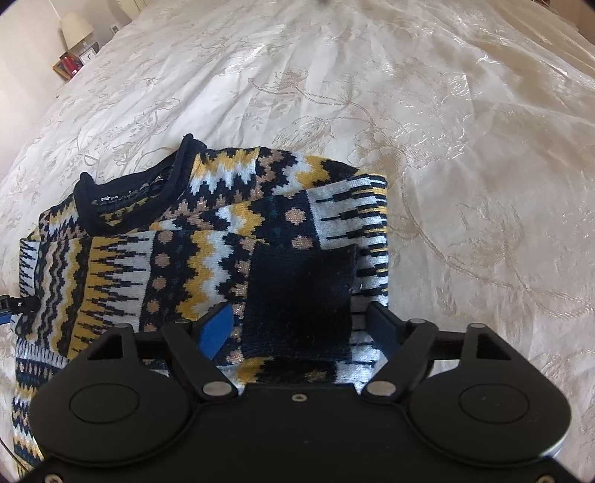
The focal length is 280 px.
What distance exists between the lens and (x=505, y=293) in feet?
0.402

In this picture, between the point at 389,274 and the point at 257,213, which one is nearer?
the point at 389,274

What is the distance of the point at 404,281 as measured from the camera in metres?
0.149

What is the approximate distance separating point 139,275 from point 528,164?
0.297 meters

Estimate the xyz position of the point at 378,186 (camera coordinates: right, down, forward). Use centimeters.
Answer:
(4.9, -3.7, 16.9)

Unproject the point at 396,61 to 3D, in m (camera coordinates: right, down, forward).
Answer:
(0.109, -0.211, 0.255)

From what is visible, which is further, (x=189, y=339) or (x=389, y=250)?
(x=389, y=250)

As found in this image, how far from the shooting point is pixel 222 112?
25.9 centimetres

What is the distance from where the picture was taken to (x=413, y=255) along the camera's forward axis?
153mm

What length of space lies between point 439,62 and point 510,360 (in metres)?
0.316

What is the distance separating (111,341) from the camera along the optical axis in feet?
0.240

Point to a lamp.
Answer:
(76, 26)

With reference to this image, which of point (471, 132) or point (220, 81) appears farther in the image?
point (220, 81)

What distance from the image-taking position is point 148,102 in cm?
33.0

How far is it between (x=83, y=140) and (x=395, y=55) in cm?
48.1

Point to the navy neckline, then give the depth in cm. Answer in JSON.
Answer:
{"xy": [130, 200], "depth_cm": 23.3}

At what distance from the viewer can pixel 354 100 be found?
0.228m

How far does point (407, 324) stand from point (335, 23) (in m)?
0.474

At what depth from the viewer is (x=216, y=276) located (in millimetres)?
172
